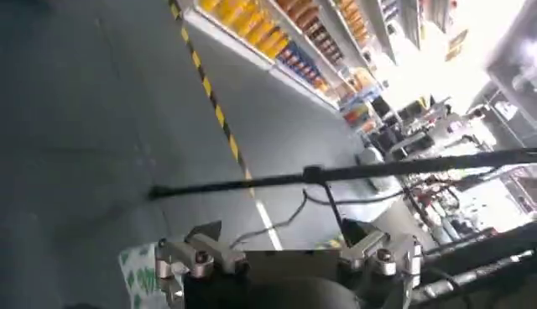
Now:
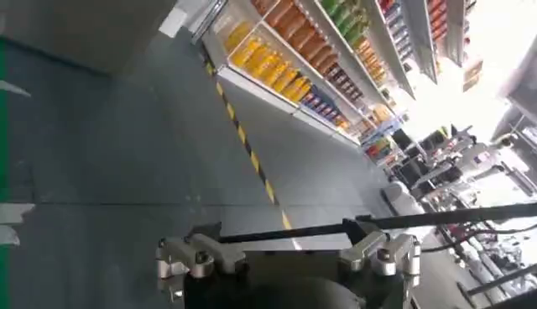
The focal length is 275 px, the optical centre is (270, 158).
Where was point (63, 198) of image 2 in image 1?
out of view
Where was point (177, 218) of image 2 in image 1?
[119, 168]
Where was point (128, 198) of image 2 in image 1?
[57, 142]
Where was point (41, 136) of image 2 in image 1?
out of view
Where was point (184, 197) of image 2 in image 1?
[129, 146]
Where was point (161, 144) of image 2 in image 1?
[105, 87]
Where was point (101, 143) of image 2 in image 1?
[20, 77]
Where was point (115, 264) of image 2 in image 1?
[34, 213]
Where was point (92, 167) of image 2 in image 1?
[7, 104]
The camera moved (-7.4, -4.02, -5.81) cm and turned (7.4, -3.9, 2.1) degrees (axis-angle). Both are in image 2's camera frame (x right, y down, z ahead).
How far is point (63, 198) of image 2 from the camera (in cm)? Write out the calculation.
In image 1: out of view, so can't triangulate
Depth by eye: about 57.5 cm
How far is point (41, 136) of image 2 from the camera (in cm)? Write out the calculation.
In image 1: out of view, so can't triangulate
Depth by eye: about 62.0 cm
